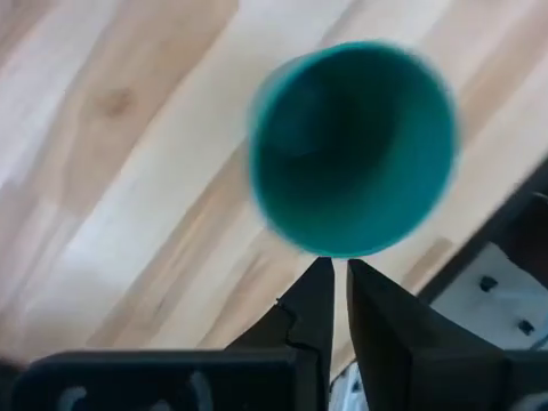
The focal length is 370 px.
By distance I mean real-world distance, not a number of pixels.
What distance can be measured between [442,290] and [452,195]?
8.5cm

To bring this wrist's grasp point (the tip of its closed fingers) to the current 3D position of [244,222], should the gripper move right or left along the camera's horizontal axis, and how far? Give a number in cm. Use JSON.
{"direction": "left", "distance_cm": 3.8}

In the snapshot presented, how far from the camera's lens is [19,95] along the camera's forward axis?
0.192 meters

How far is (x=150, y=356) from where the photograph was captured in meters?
0.035

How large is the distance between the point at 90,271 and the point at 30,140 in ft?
0.268

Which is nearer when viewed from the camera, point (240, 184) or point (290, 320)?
point (290, 320)

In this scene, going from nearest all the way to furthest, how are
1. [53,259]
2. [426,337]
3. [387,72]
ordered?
[426,337] < [387,72] < [53,259]

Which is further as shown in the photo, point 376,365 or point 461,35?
point 461,35

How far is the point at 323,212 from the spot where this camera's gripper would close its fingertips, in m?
0.061

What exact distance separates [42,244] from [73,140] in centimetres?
6.6

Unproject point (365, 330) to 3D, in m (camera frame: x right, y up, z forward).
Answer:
(0.020, -0.027, 0.078)

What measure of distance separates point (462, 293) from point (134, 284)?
134.3 cm

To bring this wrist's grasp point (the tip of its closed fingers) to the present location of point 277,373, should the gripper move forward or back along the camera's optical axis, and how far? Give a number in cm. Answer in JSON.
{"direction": "back", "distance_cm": 7.4}

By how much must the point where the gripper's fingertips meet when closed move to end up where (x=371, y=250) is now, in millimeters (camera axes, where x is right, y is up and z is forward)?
(18, 3, 32)

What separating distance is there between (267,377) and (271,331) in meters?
0.029

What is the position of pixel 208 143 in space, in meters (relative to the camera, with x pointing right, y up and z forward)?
(-0.037, 0.035, 0.216)

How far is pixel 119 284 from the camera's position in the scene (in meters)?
0.241

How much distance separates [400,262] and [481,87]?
134mm

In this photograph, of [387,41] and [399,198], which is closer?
[399,198]

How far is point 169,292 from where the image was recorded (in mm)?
250

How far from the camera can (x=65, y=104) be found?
197 mm

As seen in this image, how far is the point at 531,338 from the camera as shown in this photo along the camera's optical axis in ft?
4.821

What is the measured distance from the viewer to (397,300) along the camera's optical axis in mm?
74

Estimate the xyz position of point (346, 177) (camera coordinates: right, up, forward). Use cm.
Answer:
(3.8, 1.4, 18.8)

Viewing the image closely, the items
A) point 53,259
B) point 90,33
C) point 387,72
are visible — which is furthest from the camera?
point 53,259

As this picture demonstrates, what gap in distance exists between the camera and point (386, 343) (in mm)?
65

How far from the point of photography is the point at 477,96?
23.2 cm
